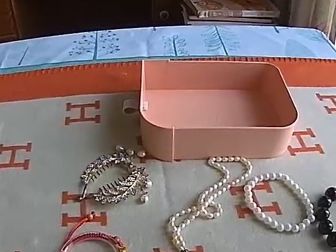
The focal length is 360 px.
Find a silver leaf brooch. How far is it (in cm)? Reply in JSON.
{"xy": [114, 179], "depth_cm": 38.2}
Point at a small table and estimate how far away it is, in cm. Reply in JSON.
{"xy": [32, 52], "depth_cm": 56.3}
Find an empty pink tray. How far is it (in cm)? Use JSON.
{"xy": [166, 140], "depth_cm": 37.4}
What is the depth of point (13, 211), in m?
0.355
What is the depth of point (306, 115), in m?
0.450
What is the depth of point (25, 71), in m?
0.525
